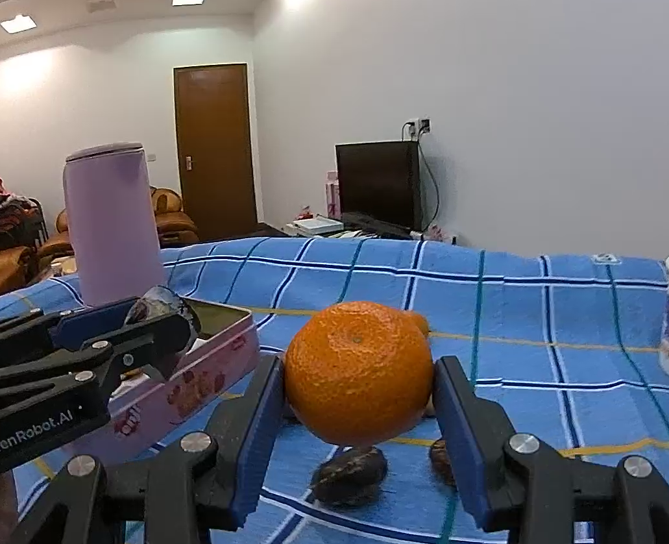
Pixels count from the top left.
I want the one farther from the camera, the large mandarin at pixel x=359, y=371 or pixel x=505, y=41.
pixel x=505, y=41
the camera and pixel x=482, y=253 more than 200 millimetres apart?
yes
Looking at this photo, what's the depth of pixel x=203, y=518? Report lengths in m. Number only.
0.06
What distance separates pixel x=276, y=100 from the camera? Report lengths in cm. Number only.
366
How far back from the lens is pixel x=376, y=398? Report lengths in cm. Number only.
10
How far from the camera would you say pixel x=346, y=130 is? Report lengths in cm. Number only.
258
